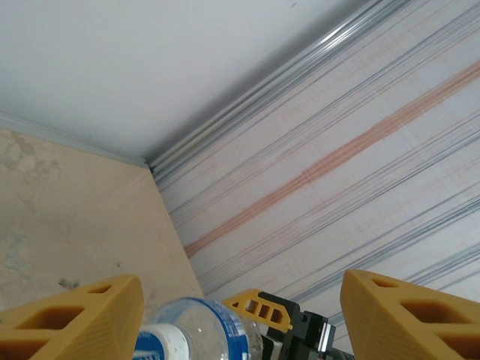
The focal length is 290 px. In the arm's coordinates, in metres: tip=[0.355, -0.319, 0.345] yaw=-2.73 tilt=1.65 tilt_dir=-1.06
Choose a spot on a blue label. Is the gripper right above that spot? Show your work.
Blue label: at (148, 349)
Spot straight below the gripper: below the image
Offset right in the image ~ 0.026 m
Offset up in the image ~ 0.033 m
Image right, in the arm's axes = (cos(yaw), sin(yaw)) = (cos(-2.73), sin(-2.73)) = (-0.916, -0.400)
Image up, in the arm's axes = (-sin(yaw), cos(yaw)) = (0.400, -0.916)
Move = offset right * image right + offset up * image up = 0.026 * (-0.916, -0.400) + 0.033 * (0.400, -0.916) = (-0.011, -0.041) m
Goal = tip + move = (0.355, -0.319) + (-0.011, -0.041) = (0.344, -0.360) m
Distance to move = sqrt((-0.011)**2 + (-0.041)**2) = 0.042 m
Lined up (within 0.02 m)? 0.042 >= 0.02, so no
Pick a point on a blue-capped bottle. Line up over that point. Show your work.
Blue-capped bottle: at (192, 328)
Spot straight below the gripper: below the image
Offset right in the image ~ 0.045 m
Offset up in the image ~ 0.057 m
Image right, in the arm's axes = (cos(yaw), sin(yaw)) = (cos(-2.73), sin(-2.73)) = (-0.916, -0.400)
Image up, in the arm's axes = (-sin(yaw), cos(yaw)) = (0.400, -0.916)
Move = offset right * image right + offset up * image up = 0.045 * (-0.916, -0.400) + 0.057 * (0.400, -0.916) = (-0.018, -0.070) m
Goal = tip + move = (0.355, -0.319) + (-0.018, -0.070) = (0.337, -0.389) m
Distance to move = sqrt((-0.018)**2 + (-0.070)**2) = 0.072 m
Already lined up (within 0.02 m)? 0.072 >= 0.02, so no
